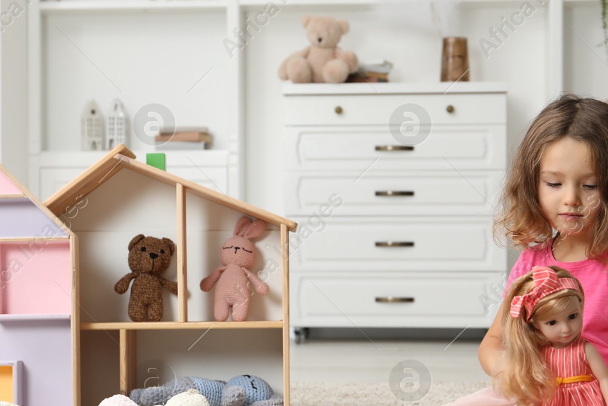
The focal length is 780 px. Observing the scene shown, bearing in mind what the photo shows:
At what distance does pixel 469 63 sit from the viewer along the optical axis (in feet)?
11.7

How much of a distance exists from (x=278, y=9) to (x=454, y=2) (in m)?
0.79

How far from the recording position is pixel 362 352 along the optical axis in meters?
2.95

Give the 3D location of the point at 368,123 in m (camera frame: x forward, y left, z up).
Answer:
(3.25, -0.27, 0.32)

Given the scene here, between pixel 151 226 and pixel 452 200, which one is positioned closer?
pixel 151 226

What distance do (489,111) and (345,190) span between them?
0.67m

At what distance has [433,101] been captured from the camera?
10.6 feet

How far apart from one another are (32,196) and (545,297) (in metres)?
1.01

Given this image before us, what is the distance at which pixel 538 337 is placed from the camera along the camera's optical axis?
1.04m

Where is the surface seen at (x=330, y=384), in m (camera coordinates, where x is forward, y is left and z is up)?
(2.21, -0.08, -0.52)

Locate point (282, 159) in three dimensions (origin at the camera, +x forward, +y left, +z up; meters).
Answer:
(3.45, 0.10, 0.19)

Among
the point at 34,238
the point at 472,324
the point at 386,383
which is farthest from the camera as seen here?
the point at 472,324

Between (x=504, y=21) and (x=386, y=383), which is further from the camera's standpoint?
(x=504, y=21)

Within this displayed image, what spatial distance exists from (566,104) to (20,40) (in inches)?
112

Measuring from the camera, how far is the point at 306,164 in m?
3.23

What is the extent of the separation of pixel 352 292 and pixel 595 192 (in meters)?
2.07

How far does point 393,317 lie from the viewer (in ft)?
10.5

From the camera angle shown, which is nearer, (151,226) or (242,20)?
(151,226)

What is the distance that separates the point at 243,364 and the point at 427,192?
1578 millimetres

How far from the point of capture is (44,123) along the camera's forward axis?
144 inches

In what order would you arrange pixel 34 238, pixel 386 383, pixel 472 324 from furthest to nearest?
pixel 472 324 > pixel 386 383 > pixel 34 238

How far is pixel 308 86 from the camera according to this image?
10.6 ft

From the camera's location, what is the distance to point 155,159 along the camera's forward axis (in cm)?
178
